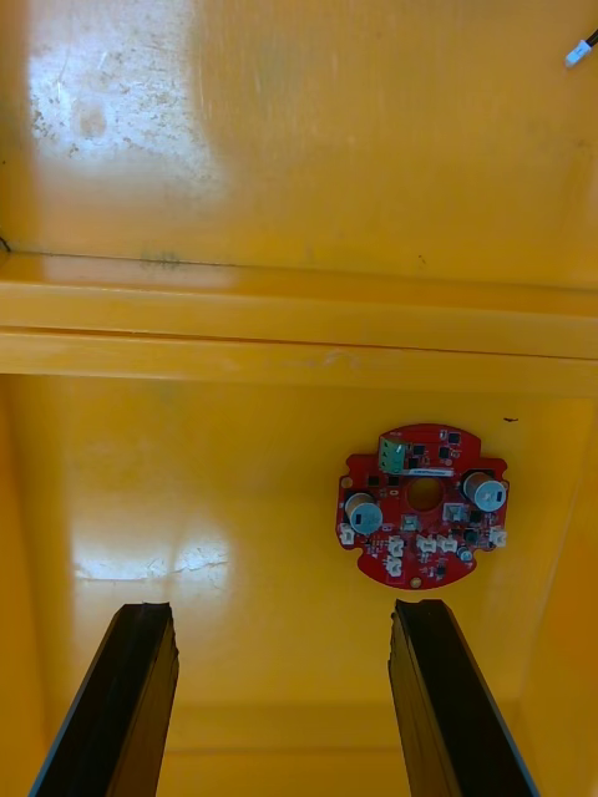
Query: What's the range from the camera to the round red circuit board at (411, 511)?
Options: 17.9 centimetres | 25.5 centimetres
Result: 25.5 centimetres
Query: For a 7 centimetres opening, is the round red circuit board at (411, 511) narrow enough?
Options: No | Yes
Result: No
